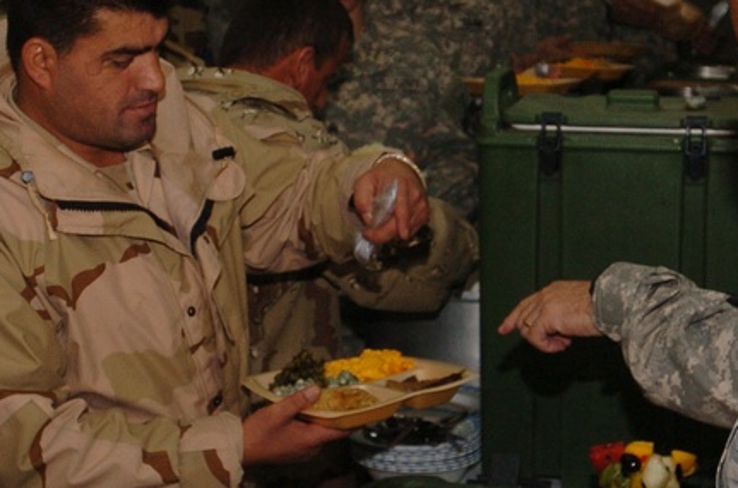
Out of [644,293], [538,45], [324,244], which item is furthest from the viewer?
[538,45]

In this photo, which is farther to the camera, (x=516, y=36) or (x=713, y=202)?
(x=516, y=36)

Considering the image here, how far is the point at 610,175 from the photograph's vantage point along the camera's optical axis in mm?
2920

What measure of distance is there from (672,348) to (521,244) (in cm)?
81

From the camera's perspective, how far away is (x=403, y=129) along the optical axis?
4.56 meters

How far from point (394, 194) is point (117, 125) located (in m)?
0.58

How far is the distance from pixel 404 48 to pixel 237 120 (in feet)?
5.80

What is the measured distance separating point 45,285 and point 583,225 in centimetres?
113

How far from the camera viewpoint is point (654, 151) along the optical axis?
2892mm

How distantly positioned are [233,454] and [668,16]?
339 cm

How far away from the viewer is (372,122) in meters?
4.56

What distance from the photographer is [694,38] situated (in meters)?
5.50

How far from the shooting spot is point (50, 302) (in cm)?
227

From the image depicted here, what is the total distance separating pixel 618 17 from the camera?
213 inches

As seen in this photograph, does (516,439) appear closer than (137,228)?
No

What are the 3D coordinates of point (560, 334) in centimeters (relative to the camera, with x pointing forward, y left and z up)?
(242, -31, -15)

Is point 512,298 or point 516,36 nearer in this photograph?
point 512,298

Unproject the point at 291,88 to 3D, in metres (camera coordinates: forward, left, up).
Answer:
(3.23, 0.17, 0.33)

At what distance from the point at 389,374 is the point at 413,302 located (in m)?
0.73

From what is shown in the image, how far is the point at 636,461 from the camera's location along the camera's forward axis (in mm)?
2578

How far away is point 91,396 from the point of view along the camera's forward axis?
2.33 meters

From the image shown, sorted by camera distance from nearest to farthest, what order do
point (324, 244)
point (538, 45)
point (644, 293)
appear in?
point (644, 293) → point (324, 244) → point (538, 45)

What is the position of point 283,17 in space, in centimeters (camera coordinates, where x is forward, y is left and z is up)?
(329, 19, 50)
